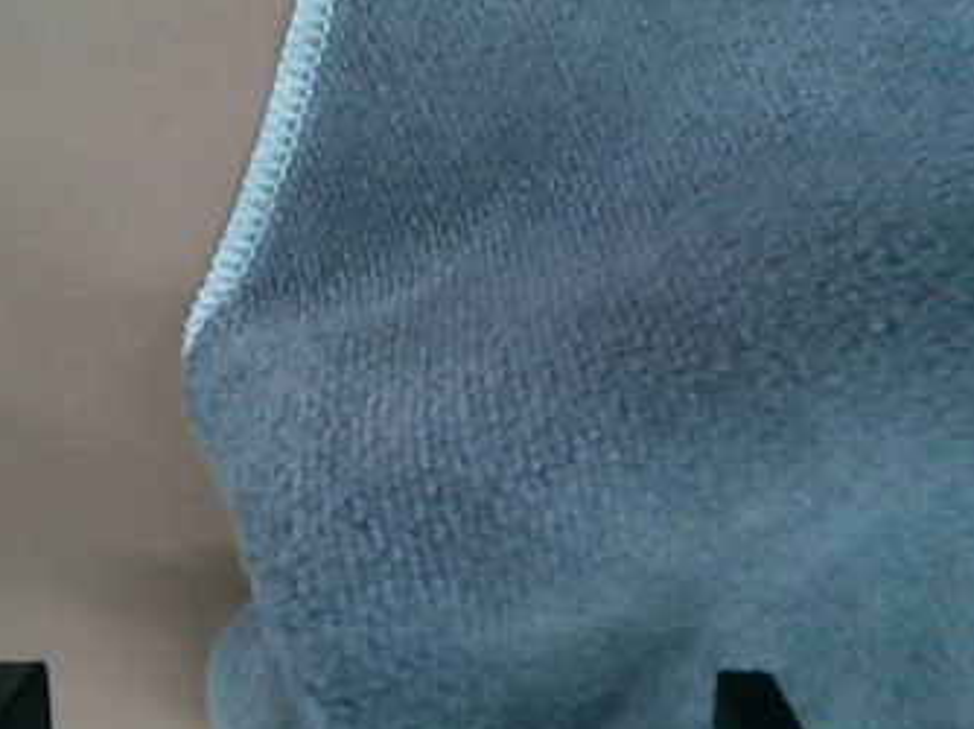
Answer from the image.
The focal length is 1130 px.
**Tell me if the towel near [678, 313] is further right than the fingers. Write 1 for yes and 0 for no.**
1

